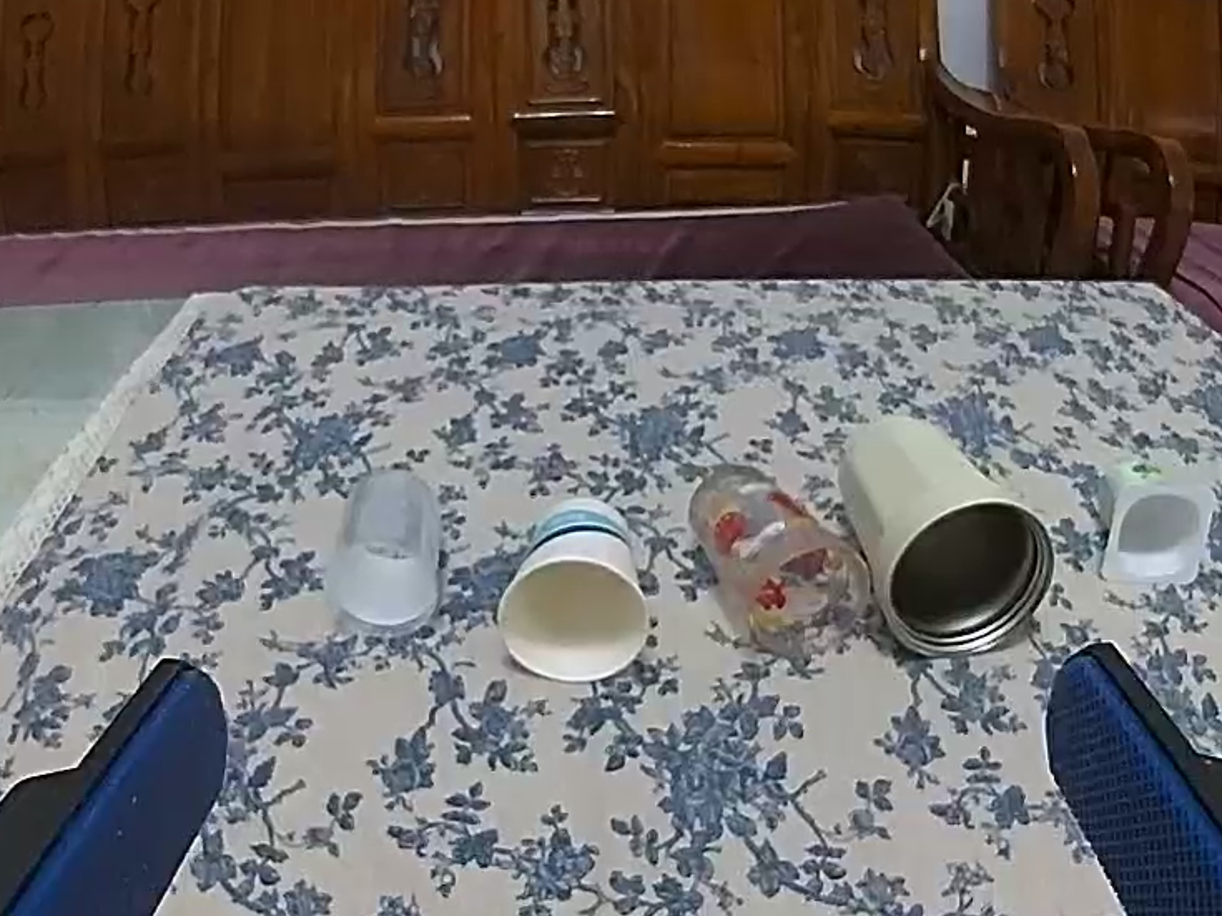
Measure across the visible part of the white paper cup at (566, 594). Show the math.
Actual span ≈ 6.9 cm
Opposite edges: (498, 609), (639, 580)
Span in pixels = √((639 - 498)² + (609 - 580)²) = 144 px
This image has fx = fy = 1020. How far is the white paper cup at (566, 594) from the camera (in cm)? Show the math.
Depth = focal length · actual span / span in pixels = 1020 · 6.9 / 144 = 48.9 cm
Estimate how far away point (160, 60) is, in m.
1.50
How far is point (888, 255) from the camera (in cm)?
136.8
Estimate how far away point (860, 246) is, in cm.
139.5
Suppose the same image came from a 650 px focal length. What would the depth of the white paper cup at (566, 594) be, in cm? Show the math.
Depth = focal length · actual span / span in pixels = 650 · 6.9 / 144 = 31.1 cm
